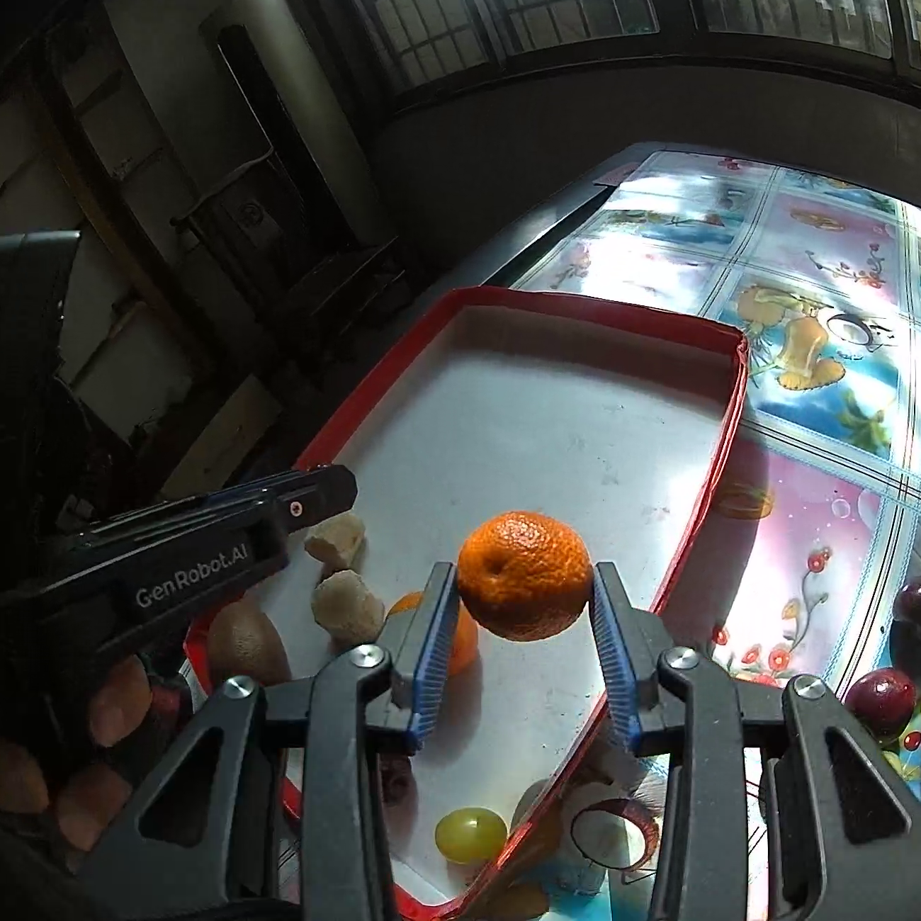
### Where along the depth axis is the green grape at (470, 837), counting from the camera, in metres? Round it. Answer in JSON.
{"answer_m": 0.11}

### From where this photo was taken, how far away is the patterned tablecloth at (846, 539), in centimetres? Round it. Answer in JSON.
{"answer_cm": 15}

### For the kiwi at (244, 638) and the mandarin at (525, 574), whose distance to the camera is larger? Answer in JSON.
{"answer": "kiwi"}

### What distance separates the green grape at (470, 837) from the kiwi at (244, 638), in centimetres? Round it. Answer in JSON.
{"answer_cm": 13}

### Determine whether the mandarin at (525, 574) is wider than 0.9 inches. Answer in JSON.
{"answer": true}

